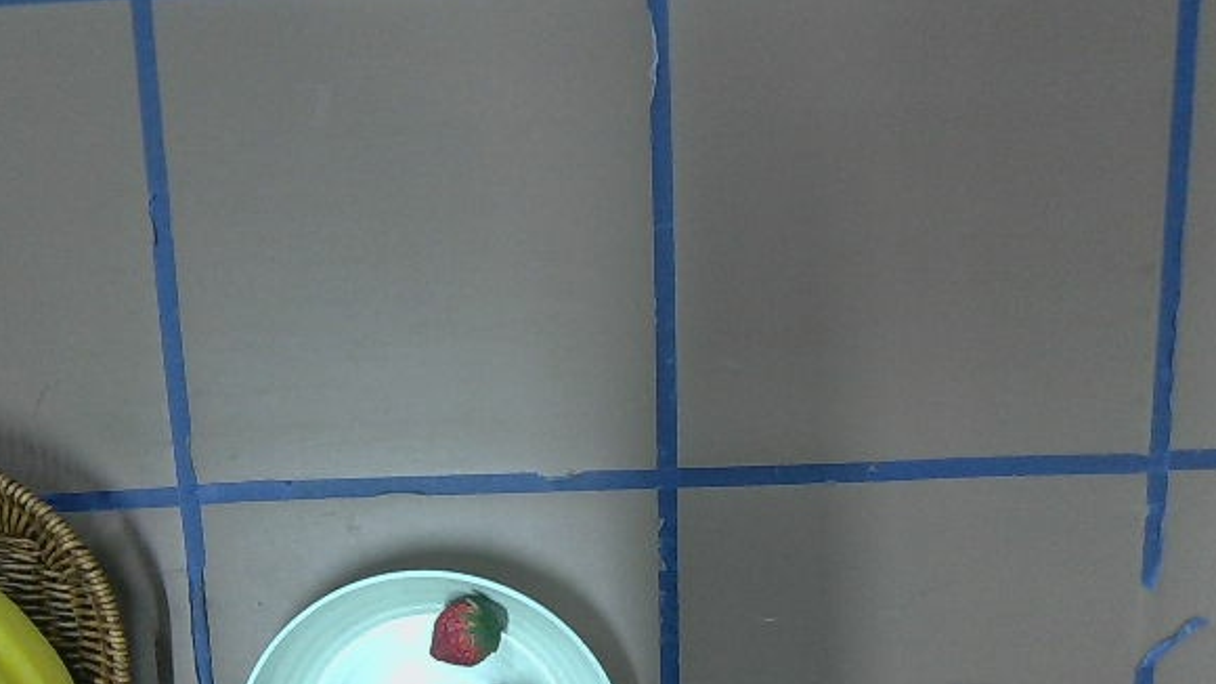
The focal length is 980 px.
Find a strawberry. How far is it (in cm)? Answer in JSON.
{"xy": [468, 628], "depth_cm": 46.2}
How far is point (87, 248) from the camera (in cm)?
46.9
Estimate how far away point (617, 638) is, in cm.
49.6
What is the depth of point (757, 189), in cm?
45.8
